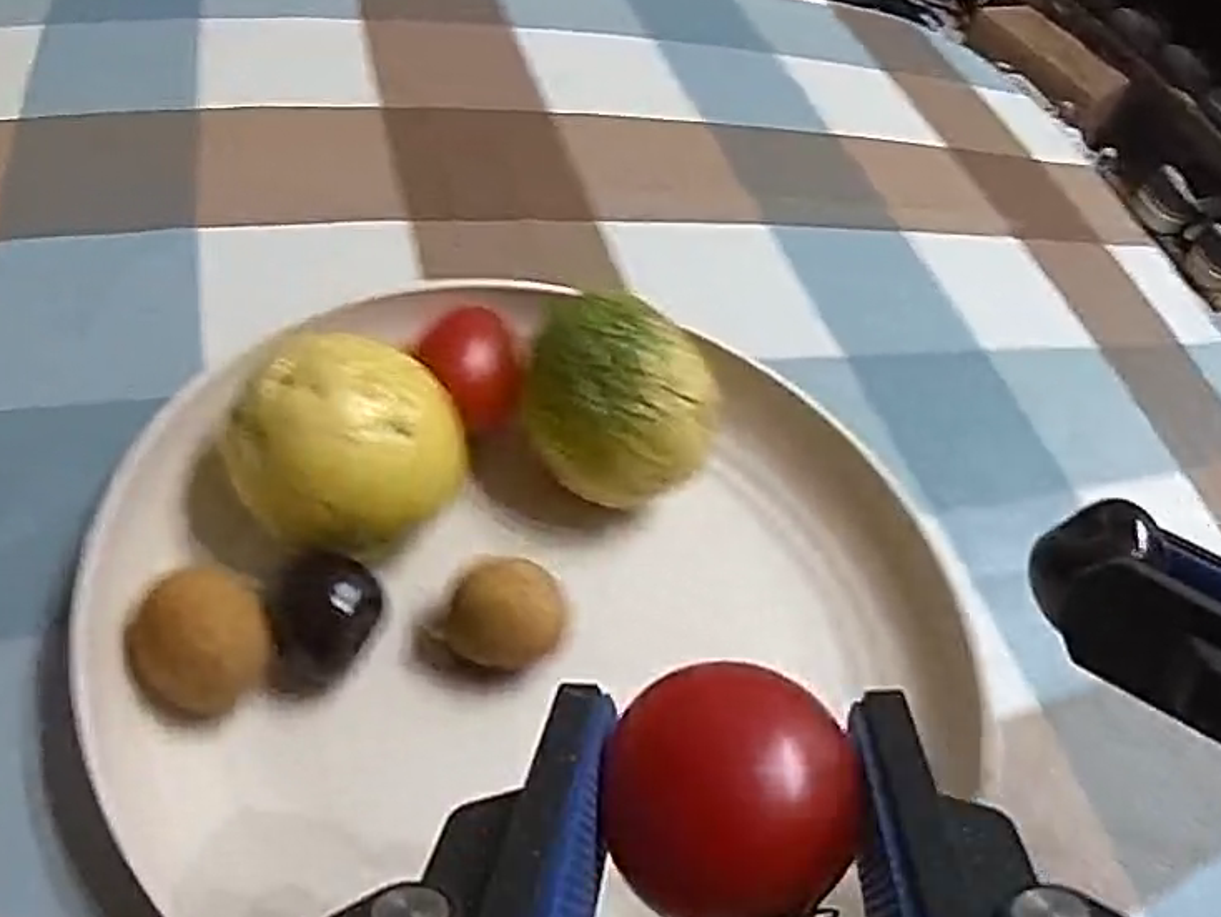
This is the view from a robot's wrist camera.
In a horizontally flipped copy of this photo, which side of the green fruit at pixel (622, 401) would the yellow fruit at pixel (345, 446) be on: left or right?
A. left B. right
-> B
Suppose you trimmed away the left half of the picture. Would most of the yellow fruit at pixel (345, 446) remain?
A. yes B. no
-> B
